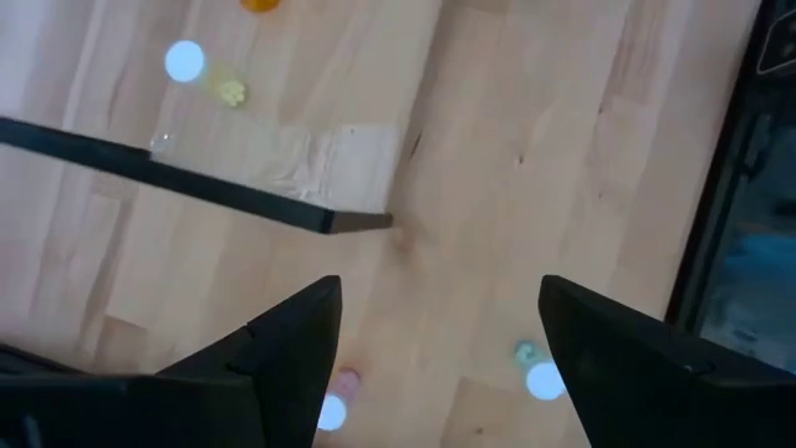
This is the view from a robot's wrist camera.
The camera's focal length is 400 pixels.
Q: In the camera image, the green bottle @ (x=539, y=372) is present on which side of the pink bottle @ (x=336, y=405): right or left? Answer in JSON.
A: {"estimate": "right"}
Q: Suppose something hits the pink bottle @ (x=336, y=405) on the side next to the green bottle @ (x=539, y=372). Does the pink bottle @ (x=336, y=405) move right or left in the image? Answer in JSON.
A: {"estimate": "left"}
